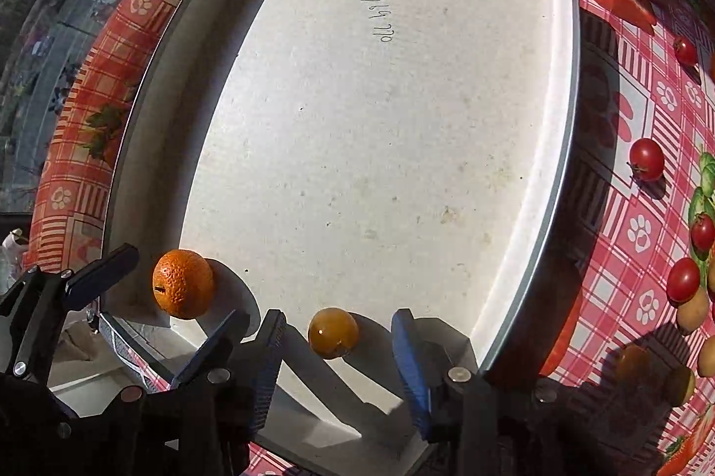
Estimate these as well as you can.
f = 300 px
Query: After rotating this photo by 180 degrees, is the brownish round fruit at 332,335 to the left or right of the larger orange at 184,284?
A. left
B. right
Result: A
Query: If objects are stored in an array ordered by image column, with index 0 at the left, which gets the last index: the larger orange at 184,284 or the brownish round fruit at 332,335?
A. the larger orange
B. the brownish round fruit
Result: B
